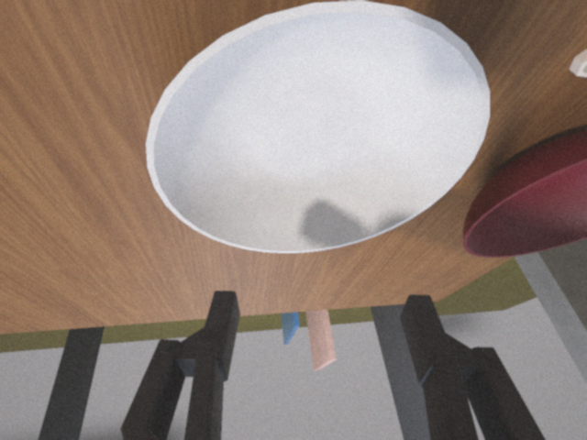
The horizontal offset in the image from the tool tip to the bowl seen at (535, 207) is 211 millimetres to the right.
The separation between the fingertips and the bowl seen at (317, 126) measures 103 millimetres.
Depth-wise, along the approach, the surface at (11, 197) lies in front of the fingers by 83 millimetres.
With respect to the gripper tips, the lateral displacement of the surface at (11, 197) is 207 millimetres to the left.
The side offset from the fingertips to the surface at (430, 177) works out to 73 millimetres to the right.
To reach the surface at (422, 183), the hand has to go right.
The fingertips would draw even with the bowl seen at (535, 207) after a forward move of 149 millimetres.
